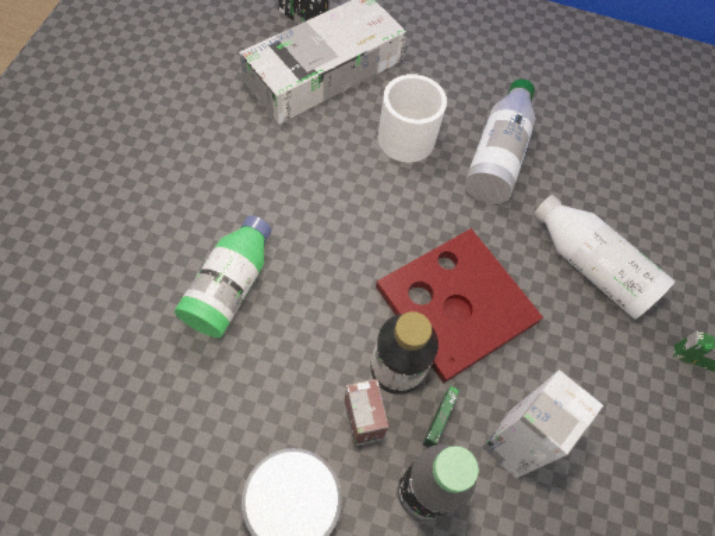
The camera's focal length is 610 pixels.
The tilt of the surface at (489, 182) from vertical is 1 deg.
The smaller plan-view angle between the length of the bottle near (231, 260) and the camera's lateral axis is 66 deg.
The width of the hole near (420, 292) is 27 millimeters.
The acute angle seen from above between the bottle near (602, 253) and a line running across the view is 48 deg.
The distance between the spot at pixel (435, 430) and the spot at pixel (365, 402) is 74 millimeters.
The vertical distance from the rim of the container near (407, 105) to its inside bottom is 69 millimeters.
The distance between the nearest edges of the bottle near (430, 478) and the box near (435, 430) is 14 millimeters.
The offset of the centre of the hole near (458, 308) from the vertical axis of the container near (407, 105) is 231 millimeters.
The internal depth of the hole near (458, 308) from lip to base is 10 millimeters.
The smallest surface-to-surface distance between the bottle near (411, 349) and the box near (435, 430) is 25 millimeters.
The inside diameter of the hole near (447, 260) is 22 millimeters.
